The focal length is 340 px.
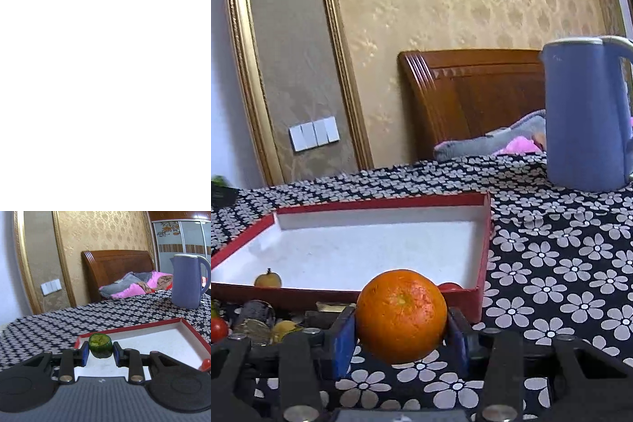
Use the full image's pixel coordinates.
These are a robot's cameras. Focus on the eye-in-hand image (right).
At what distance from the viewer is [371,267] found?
347mm

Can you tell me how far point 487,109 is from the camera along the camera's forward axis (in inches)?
57.38

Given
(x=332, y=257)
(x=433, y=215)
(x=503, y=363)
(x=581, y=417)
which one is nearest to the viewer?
(x=581, y=417)

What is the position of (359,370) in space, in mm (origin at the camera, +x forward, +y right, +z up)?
(210, -42, -108)

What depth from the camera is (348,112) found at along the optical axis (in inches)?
47.14

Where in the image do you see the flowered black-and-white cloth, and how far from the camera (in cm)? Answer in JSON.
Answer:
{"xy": [607, 294], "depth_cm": 24.1}

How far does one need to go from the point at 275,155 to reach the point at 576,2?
2.214 metres

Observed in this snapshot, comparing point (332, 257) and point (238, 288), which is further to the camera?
point (332, 257)

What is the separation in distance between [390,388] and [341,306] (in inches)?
3.10

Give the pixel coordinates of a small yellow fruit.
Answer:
[283, 327]

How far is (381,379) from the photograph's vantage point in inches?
7.85

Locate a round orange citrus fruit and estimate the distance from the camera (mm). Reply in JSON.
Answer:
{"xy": [401, 322], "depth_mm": 115}

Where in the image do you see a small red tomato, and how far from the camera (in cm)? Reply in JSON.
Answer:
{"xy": [216, 329], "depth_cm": 25.3}

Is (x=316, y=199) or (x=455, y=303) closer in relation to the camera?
(x=455, y=303)

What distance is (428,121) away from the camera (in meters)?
1.292

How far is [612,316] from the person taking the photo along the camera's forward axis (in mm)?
217

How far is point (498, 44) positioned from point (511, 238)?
1542mm

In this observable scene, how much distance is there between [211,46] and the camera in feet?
3.087

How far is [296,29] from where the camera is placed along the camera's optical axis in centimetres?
102.9

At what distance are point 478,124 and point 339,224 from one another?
1.111m

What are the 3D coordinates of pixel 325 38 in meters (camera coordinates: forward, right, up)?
(1.091, -0.342, 0.636)
